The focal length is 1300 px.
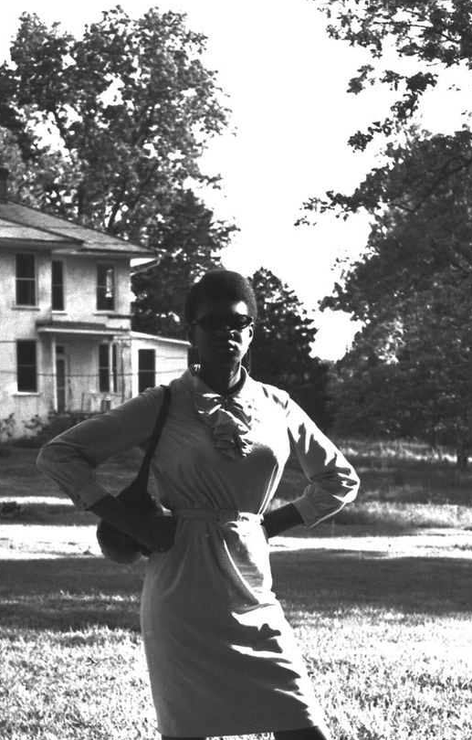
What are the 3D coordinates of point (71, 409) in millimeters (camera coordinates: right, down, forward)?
(-1331, 321, 10491)

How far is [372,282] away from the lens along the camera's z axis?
1274 cm

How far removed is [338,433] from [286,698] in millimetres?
11825

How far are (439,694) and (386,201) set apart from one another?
7.35m

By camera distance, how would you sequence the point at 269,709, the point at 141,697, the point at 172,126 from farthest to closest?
1. the point at 172,126
2. the point at 141,697
3. the point at 269,709

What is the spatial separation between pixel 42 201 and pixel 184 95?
60.5 inches

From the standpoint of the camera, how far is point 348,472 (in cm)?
332

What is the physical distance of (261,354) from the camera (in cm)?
1054

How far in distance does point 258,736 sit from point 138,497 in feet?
8.14

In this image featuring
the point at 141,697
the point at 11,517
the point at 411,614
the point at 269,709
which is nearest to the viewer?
the point at 269,709

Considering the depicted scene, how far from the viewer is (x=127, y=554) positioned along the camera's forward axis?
10.1ft

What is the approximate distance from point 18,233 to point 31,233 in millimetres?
578

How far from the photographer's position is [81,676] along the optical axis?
6388 millimetres

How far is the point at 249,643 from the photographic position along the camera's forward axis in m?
2.98

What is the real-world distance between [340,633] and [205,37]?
6.10m

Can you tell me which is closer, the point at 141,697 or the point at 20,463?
the point at 141,697

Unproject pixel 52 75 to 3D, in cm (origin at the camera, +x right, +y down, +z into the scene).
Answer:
(-161, -258, 1147)

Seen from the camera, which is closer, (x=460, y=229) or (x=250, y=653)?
(x=250, y=653)

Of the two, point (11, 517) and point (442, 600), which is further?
point (11, 517)

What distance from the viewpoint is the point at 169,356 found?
9815 millimetres

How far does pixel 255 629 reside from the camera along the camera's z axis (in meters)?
2.99

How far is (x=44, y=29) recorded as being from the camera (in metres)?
11.6

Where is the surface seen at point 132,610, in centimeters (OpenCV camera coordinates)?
(-70, 164, 881)
